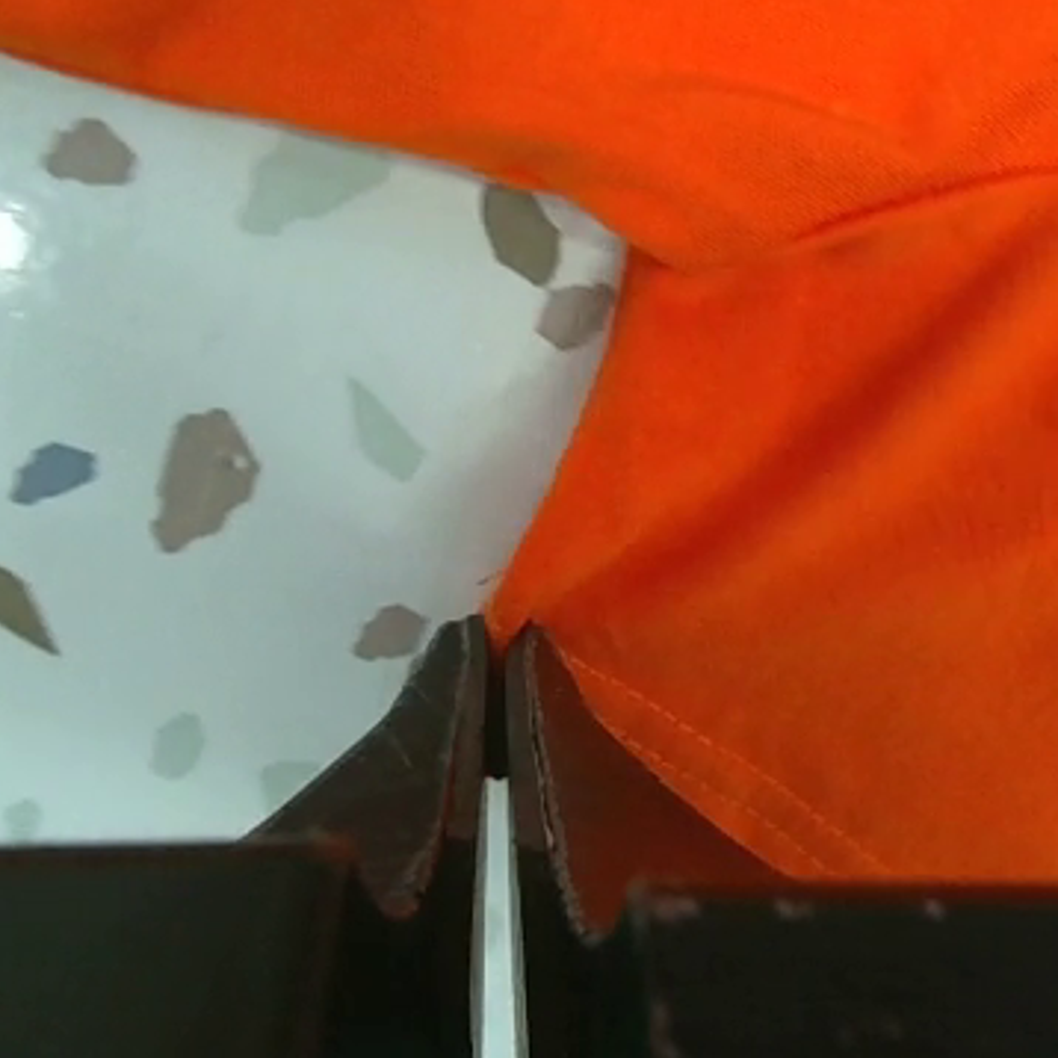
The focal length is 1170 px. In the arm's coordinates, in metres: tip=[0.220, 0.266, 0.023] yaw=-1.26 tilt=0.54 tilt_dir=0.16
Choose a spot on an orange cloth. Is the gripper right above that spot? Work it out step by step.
Orange cloth: at (979, 539)
Where the gripper would land: (488, 607)
Gap right in the image ≈ 0.065 m
Gap up in the image ≈ 0.012 m
Image right, in the arm's axes = (cos(yaw), sin(yaw)) = (cos(-1.26), sin(-1.26)) = (0.306, -0.952)
Image up, in the arm's axes = (-sin(yaw), cos(yaw)) = (0.952, 0.306)
Move = gap right × image right + gap up × image up = 0.065 × (0.306, -0.952) + 0.012 × (0.952, 0.306) = (0.031, -0.058) m
Goal = tip + move = (0.220, 0.266) + (0.031, -0.058) = (0.251, 0.208) m
Length of the move = √(0.031² + (-0.058)²) = 0.066 m
Lined up (within 0.02 m)? 0.066 ≥ 0.02, so no
